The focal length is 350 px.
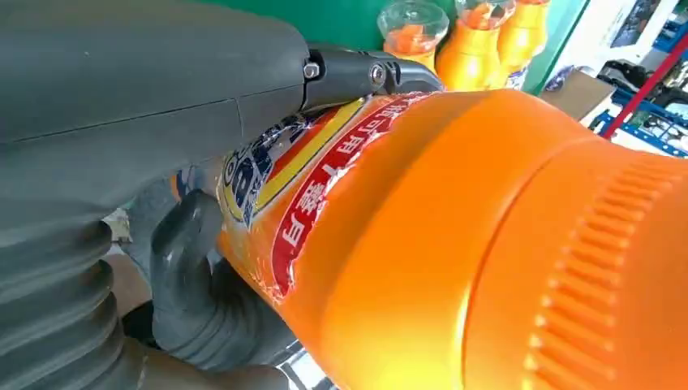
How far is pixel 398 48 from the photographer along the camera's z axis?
1.024 feet

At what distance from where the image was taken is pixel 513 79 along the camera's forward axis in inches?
18.84

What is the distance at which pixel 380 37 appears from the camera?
0.34m
